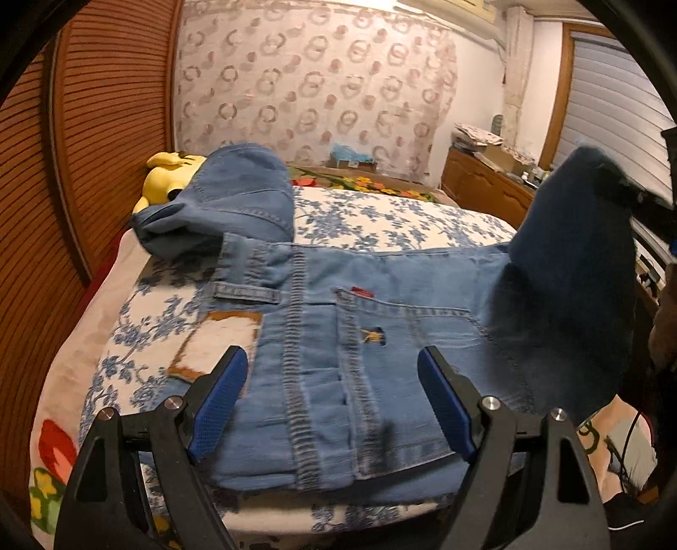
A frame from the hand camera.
The spot at pixel (350, 93) is at a depth of 63.8 inches.
From the spot at pixel (479, 258) to the jeans at (381, 321) it is 7.7 inches.
The distance between the lens and the jeans at (381, 321) is 8.0 inches.
The spot at pixel (236, 288) lies at a distance from the spot at pixel (544, 354) of about 12.1 inches.
As far as I can tell, the spot at pixel (479, 258) is 12.0 inches from the camera.
The real-world distance between the spot at pixel (453, 171) and the spot at pixel (350, 93) is approximately 43.6 inches.
Relative to the camera, the spot at pixel (544, 354) sits at a depth of 8.0 inches.
Relative to the spot at pixel (236, 288), the spot at pixel (453, 171) is further back by 70.9 inches.
